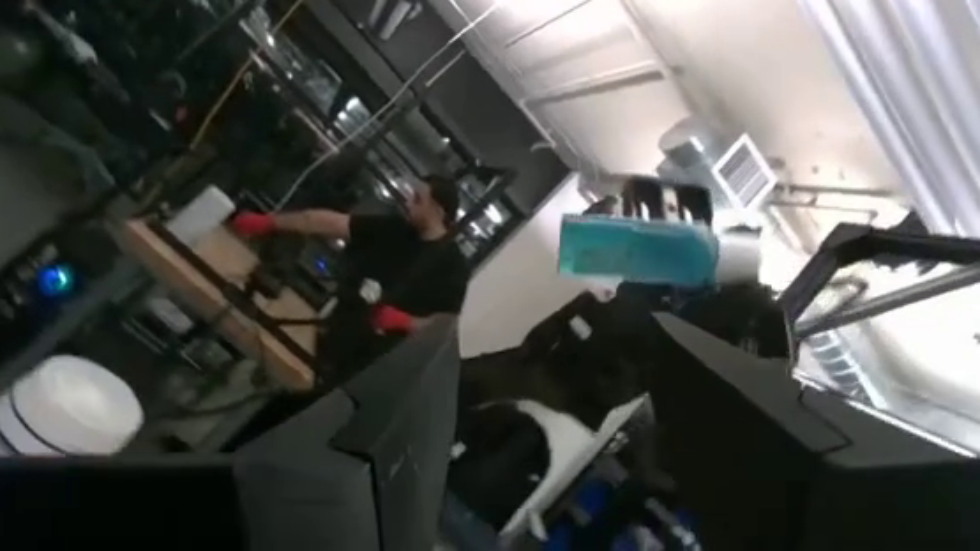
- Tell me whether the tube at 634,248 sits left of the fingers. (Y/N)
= N.
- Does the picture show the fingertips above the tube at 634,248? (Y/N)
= N.
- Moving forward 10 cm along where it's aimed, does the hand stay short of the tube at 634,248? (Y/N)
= Y.
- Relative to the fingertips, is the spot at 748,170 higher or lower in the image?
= Higher.
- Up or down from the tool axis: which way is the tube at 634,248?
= Down.
